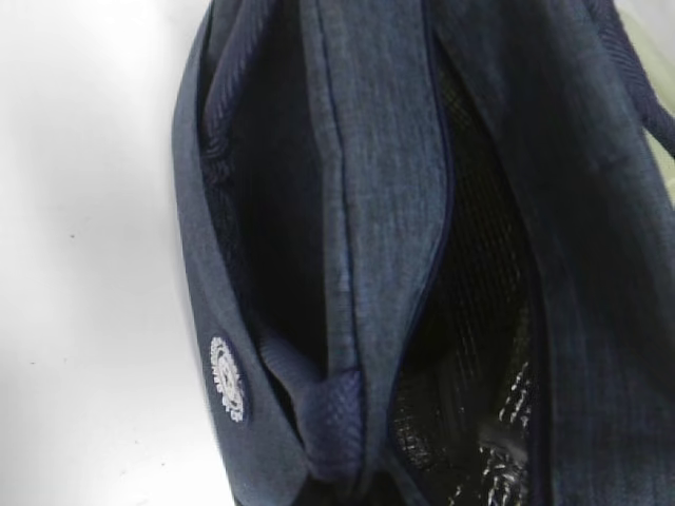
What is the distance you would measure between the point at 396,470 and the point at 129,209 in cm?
21.9

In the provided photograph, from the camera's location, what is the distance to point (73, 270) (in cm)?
26.3

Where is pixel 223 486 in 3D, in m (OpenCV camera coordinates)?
(-0.055, 0.121, 0.252)

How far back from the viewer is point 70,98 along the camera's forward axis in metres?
0.282

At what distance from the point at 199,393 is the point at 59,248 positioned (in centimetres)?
10.2

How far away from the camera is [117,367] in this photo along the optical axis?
256mm

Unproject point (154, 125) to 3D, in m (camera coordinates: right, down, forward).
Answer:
(-0.100, -0.061, 0.287)

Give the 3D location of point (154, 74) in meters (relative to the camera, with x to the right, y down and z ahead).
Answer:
(-0.103, -0.091, 0.294)

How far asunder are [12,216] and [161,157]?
0.078 meters

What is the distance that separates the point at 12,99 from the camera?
0.277 m

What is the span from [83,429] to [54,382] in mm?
27

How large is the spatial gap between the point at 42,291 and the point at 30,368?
0.037 meters

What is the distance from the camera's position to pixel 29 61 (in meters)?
0.283

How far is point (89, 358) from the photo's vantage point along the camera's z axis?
255 millimetres

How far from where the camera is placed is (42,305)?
0.842 ft

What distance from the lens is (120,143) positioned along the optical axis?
11.08 inches

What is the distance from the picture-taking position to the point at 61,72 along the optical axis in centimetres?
28.5
